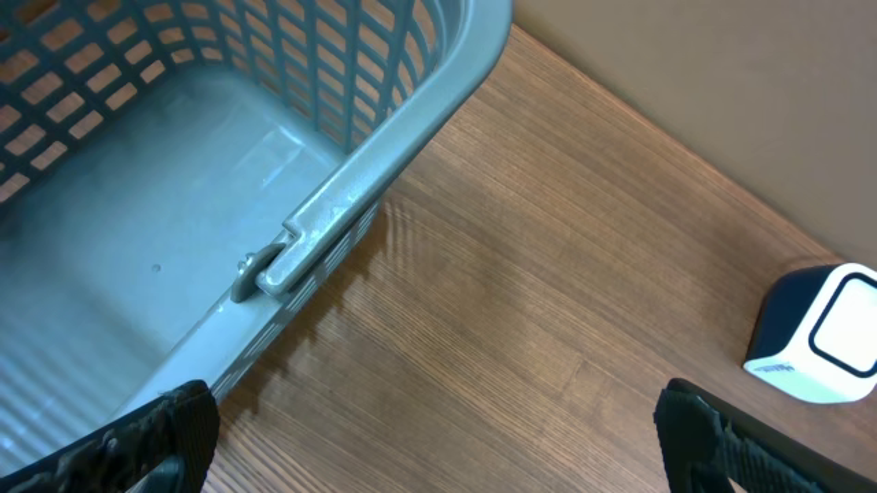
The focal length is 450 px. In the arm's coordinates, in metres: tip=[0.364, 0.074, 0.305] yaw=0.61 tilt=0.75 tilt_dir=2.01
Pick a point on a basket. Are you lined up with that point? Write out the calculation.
Basket: at (217, 122)
Spot straight below the gripper: (382, 381)
Gap right in the image ~ -0.161 m
Gap up in the image ~ 0.226 m
Image right, in the arm's axes = (cos(yaw), sin(yaw)) = (cos(0.61), sin(0.61)) = (0.820, 0.573)
Image up, in the arm's axes = (-sin(yaw), cos(yaw)) = (-0.573, 0.820)
Move = gap right * image right + gap up * image up = -0.161 * (0.820, 0.573) + 0.226 * (-0.573, 0.820) = (-0.262, 0.093) m
New position = tip + move = (0.364, 0.074) + (-0.262, 0.093) = (0.102, 0.167) m
Length of the move = sqrt((-0.262)**2 + 0.093**2) = 0.278 m
Lined up (within 0.02 m)? 0.278 >= 0.02, so no
